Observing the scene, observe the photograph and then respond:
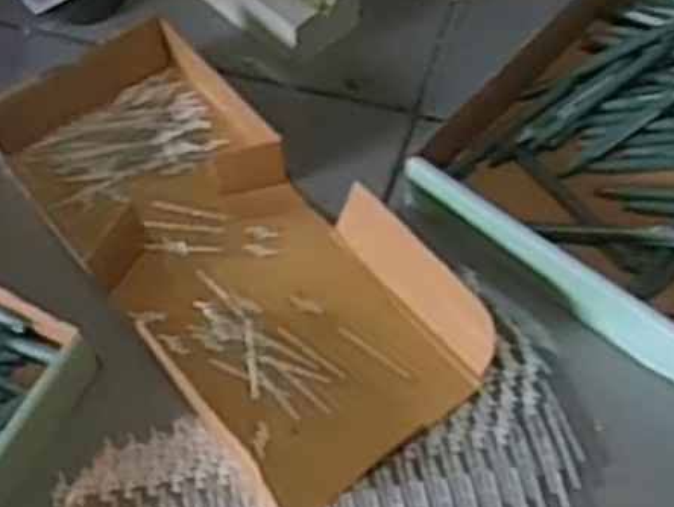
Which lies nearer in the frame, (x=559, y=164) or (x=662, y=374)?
(x=662, y=374)

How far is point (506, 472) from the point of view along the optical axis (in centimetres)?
65.5

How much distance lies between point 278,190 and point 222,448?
19.1cm

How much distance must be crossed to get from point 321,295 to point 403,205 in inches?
3.69

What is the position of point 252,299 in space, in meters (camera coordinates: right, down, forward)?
(-0.056, 0.031, 0.717)

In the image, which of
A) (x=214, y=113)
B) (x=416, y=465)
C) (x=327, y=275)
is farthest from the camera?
(x=214, y=113)

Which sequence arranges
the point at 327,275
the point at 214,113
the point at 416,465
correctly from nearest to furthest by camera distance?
1. the point at 416,465
2. the point at 327,275
3. the point at 214,113

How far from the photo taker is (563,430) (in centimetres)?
67.1

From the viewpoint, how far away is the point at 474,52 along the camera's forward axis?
83.1 cm

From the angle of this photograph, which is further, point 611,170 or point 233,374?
point 611,170

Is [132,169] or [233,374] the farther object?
[132,169]

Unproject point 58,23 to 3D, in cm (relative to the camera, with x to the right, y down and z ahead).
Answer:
(-22.2, -18.4, 86.7)

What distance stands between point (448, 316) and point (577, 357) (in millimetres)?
87

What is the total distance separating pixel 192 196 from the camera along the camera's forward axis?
762mm

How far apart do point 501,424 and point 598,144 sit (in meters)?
0.23

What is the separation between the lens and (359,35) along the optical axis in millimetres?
875

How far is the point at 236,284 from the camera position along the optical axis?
722 millimetres

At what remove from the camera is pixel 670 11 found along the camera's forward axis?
816 millimetres

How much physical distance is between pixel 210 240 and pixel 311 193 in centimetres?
7.9

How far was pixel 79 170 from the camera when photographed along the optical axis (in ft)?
2.60

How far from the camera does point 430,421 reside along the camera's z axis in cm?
67.2

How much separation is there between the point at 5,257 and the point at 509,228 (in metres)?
0.35

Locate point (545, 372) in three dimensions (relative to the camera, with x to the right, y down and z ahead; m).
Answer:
(0.132, 0.075, 0.693)
